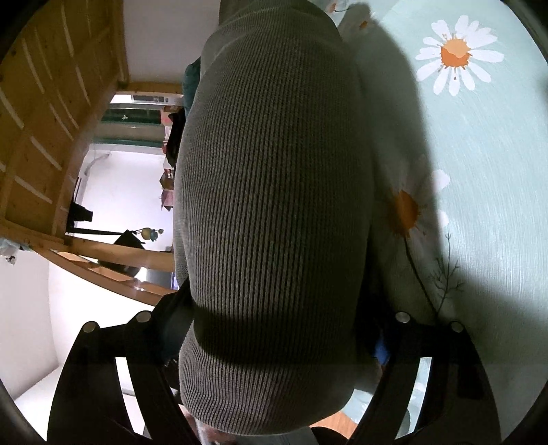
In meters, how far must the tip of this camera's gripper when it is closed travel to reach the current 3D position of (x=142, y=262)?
0.990

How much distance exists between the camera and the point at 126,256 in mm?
836

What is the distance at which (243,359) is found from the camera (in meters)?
0.070

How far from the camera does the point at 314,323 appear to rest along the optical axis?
7.0 cm

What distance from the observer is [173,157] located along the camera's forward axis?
4.070 feet

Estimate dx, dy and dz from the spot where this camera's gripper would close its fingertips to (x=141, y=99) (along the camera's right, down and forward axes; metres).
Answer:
(-1.031, -1.007, 1.063)

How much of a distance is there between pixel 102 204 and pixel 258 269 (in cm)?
276.2

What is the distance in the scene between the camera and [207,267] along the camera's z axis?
0.249 feet

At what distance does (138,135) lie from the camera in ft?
6.326

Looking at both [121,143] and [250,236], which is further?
[121,143]

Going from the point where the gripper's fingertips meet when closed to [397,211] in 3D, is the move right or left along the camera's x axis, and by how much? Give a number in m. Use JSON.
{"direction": "right", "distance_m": 0.055}

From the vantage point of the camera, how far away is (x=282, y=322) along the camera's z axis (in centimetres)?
6.9

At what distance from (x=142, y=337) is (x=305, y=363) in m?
0.064

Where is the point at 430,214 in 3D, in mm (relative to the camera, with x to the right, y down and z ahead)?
(62, -4, 67)

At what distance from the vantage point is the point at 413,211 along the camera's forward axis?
0.248 ft

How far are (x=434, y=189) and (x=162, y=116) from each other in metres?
1.971

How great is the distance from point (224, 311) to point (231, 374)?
0.098 ft

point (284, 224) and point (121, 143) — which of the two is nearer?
point (284, 224)

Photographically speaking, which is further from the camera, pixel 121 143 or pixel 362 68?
pixel 121 143

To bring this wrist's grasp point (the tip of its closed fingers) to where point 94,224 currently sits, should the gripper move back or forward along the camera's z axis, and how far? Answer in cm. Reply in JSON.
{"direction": "forward", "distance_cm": 171.6}

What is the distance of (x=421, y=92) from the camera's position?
0.201ft

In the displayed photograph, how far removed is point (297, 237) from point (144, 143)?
266.9cm

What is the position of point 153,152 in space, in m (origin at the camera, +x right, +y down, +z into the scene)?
(-1.430, -0.849, 2.129)

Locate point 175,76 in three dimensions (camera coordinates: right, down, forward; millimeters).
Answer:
(-686, -1031, 1096)
